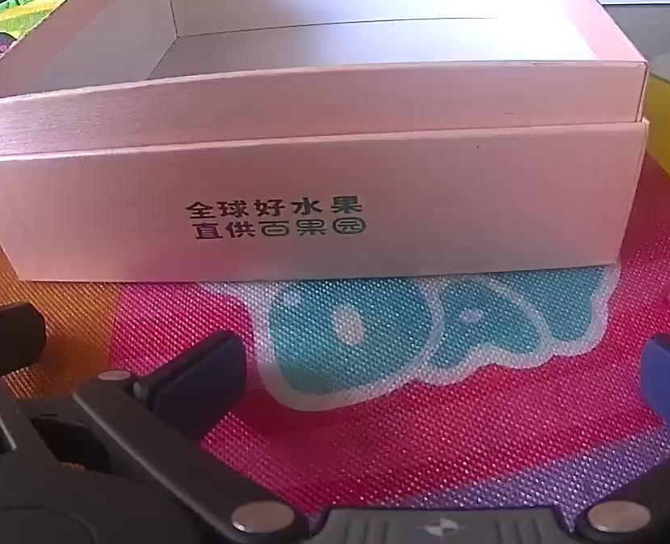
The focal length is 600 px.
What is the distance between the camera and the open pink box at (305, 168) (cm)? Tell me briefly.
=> 15.0 centimetres.
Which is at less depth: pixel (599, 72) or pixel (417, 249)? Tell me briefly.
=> It's pixel (599, 72).
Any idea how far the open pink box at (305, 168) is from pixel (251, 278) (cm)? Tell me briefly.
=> Somewhere around 4.5 centimetres.
